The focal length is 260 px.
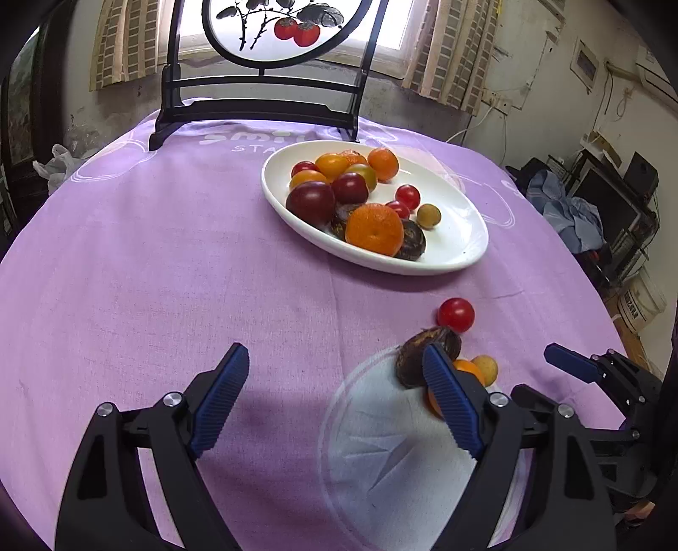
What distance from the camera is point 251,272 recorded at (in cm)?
19.2

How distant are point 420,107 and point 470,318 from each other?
1.079 m

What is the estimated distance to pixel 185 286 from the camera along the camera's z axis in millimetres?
169

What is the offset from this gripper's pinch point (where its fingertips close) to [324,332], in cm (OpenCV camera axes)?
(-0.7, 0.1, 4.1)

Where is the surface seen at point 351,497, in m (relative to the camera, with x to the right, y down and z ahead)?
(0.009, 0.117, 0.103)

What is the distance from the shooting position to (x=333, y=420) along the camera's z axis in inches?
5.29

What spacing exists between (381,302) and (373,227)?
0.058m

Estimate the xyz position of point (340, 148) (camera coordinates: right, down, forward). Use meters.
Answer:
(0.008, -0.182, 0.330)

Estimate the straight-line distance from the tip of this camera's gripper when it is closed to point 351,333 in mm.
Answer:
46

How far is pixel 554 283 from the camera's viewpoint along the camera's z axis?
0.901 feet

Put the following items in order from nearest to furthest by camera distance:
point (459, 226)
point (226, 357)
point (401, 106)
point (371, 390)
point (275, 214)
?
point (226, 357)
point (371, 390)
point (275, 214)
point (459, 226)
point (401, 106)

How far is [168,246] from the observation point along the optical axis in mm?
189

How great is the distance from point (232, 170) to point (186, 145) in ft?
0.443

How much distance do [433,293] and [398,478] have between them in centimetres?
15.3

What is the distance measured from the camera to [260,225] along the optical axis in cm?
22.9

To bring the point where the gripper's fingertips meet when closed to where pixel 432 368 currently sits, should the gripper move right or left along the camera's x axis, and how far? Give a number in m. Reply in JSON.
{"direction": "right", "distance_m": 0.043}

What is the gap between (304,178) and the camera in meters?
0.229

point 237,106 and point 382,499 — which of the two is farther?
point 237,106

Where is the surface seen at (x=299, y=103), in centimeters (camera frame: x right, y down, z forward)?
(-6.2, -30.4, 37.5)

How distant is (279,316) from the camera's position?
17.2 centimetres

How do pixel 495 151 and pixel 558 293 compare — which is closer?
pixel 558 293

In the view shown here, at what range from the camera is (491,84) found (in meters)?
0.767

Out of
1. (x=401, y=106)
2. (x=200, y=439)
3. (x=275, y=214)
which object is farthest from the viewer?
(x=401, y=106)

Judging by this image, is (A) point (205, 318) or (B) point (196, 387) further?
(A) point (205, 318)

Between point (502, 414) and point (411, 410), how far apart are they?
92mm

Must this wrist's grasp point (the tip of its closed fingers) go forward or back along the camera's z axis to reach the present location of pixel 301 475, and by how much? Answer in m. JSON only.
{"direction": "back", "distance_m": 0.022}

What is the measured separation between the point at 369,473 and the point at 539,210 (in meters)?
1.173
